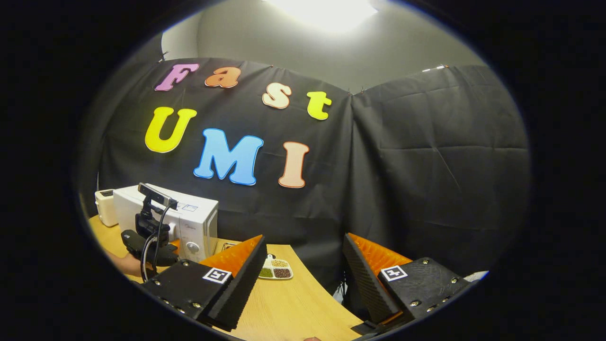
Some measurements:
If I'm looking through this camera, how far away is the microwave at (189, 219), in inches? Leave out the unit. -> 13.2
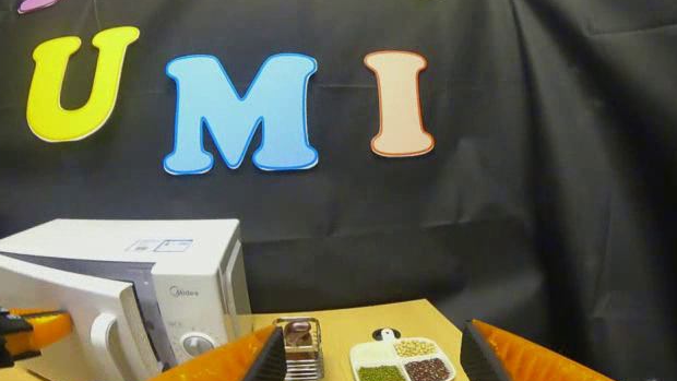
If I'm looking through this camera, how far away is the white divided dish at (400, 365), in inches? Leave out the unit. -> 19.4
